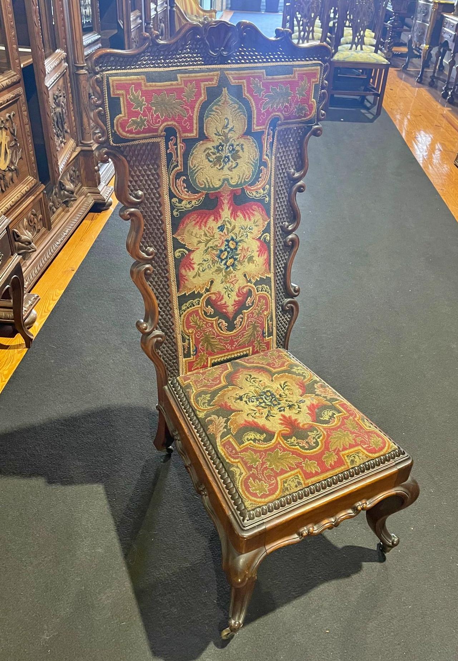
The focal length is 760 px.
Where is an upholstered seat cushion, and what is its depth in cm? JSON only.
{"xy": [277, 427], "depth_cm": 159.9}
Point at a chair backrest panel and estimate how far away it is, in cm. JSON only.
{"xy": [213, 180], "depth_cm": 163.1}
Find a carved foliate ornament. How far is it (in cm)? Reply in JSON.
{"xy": [59, 117], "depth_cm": 306.6}
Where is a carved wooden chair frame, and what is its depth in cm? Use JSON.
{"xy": [182, 428], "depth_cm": 167.9}
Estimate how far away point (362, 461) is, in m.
1.572
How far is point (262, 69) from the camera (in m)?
1.572
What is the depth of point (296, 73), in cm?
160.7
